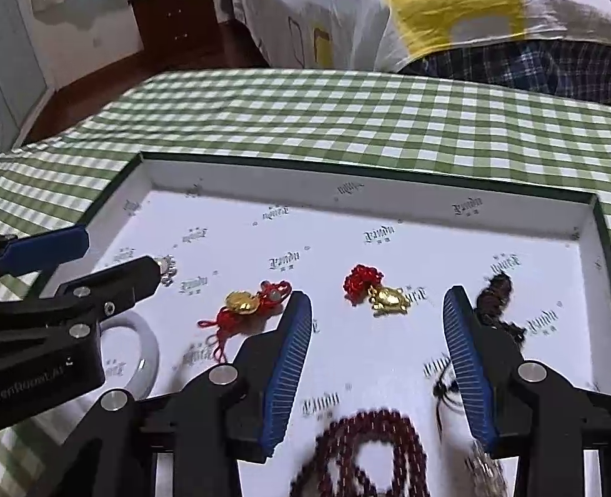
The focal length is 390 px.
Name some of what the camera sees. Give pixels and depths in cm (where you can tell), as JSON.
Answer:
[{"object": "red knot", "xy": [363, 283], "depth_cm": 20.1}, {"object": "dark tassel", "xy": [498, 287], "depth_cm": 17.9}, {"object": "dark red bead bracelet", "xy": [367, 487]}]

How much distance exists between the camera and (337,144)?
31.0cm

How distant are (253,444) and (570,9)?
679 millimetres

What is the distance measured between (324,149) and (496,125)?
0.533 feet

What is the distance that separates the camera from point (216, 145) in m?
0.339

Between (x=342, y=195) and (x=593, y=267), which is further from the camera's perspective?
(x=342, y=195)

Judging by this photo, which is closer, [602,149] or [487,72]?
[602,149]

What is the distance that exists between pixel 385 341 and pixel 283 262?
7.8 centimetres

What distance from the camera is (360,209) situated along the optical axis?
0.241m

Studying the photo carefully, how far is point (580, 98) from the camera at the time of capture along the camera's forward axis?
0.534 meters

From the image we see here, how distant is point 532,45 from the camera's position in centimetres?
42.7

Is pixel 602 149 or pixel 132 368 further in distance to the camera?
pixel 602 149

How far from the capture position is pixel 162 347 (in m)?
0.206

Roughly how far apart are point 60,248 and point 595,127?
1.478ft

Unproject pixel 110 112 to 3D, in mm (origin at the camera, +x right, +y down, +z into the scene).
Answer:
(-295, -185, 486)

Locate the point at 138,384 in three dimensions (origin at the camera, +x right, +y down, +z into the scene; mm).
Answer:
(-93, 74, 185)

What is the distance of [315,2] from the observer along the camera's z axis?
0.566m

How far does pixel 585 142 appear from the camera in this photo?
0.899 feet
